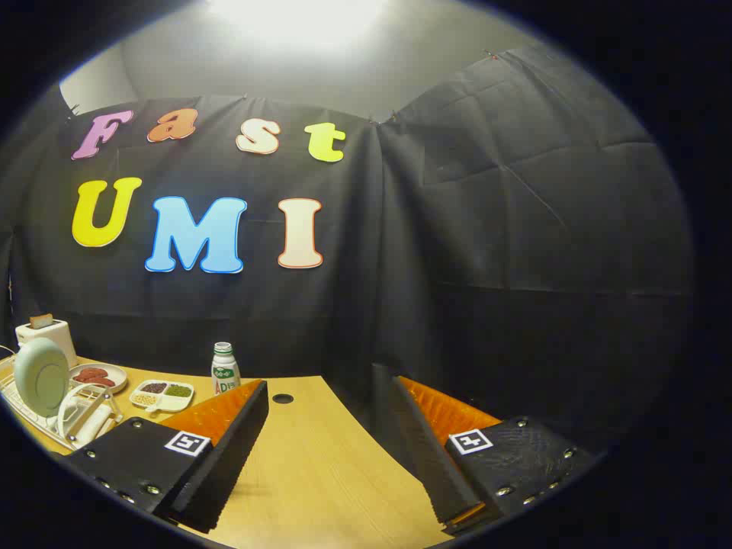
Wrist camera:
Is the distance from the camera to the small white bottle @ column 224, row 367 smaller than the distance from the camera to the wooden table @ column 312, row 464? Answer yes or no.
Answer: No.
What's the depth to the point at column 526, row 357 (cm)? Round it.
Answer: It's about 49 centimeters away.
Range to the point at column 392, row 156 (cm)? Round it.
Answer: That's 104 centimeters.
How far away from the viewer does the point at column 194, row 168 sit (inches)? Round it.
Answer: Maybe 27 inches.
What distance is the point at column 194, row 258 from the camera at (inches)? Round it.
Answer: Close to 27 inches.
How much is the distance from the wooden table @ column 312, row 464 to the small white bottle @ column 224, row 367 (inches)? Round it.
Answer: approx 11 inches
